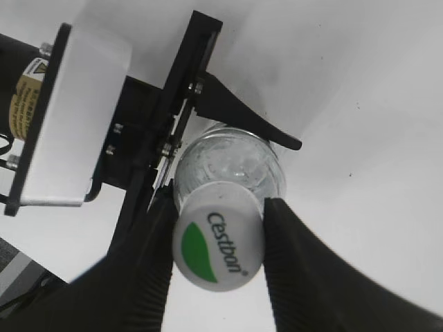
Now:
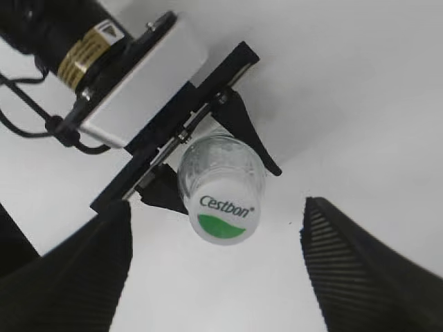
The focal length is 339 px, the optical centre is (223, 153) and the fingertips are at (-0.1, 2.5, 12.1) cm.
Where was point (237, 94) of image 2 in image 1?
[211, 75]
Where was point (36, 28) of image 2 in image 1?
out of view
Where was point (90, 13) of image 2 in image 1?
[17, 59]
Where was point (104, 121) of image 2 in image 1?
[41, 186]
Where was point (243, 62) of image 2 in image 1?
[206, 34]
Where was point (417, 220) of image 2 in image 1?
out of view
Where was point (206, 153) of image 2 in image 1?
[193, 165]
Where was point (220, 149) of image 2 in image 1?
[209, 152]
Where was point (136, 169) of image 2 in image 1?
[135, 201]
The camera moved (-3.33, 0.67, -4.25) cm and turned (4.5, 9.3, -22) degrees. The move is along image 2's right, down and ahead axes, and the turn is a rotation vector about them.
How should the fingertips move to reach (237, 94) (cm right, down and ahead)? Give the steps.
Match in image 1: (211, 75)
Lens distortion: small
Without the rotation = (211, 75) rotated by (-4.5, -9.3, 22) degrees = (182, 92)
Disparity in x = 182 - 237 = -55 px
Pixels from centre = 182 - 223 = -41 px
Depth = (focal length × move right - pixels from centre × move ahead) / disparity = (339 × (-3.33) - (-41) × (-4.25)) / (-55) = (-1128.87 - 174.25) / (-55) = -1303.12 / (-55) = 23.7 cm
Right of the camera = (x - centre x) × depth / focal length = (237 - 223) × 23.7 / 339 = 1.0 cm
Down from the camera = (y - centre y) × depth / focal length = (94 - 153) × 23.7 / 339 = -4.1 cm
Offset = (right, down, depth) - fingertips = (1.0, -4.1, 23.7) - (-0.1, 2.5, 12.1) = (1.1, -6.6, 11.6) cm
If I closed now, would that point be between the fingertips? no
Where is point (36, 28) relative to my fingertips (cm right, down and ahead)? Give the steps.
Match in image 1: out of view, so can't triangulate
Estimated depth ≈ 20.6 cm
Right of the camera ≈ -11.2 cm
Down from the camera ≈ -7.5 cm
Offset = (right, down, depth) - fingertips = (-11.2, -7.5, 20.6) - (-0.1, 2.5, 12.1) = (-11.1, -10.0, 8.5) cm
If I closed now, would that point be between the fingertips? no
